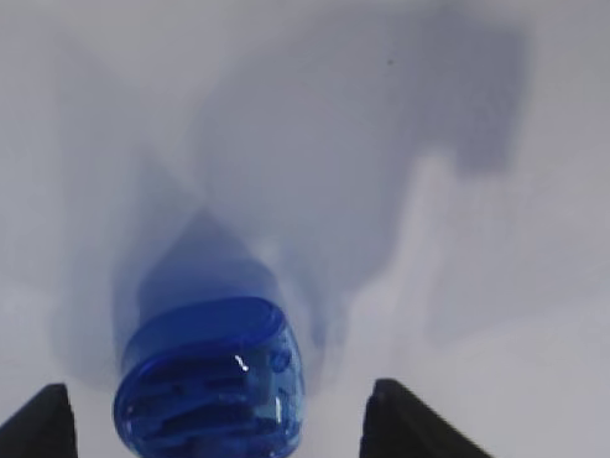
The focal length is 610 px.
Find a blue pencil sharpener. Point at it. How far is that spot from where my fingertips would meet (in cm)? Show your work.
Where the fingertips would meet: pixel (215, 399), depth ≈ 12.1 cm
Blue pencil sharpener: pixel (209, 401), depth ≈ 12.9 cm
Ahead = object depth - fingertip depth = 12.9 - 12.1 = 0.8 cm
Right of the fingertips ≈ -0.1 cm
Down from the fingertips ≈ 0.2 cm
Straight-line distance = √(ahead² + right² + down²) = √(0.8² + (-0.1)² + 0.2²) = 0.8 cm
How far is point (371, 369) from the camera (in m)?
0.15
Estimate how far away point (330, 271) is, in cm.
13.4
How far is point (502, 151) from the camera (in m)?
0.12
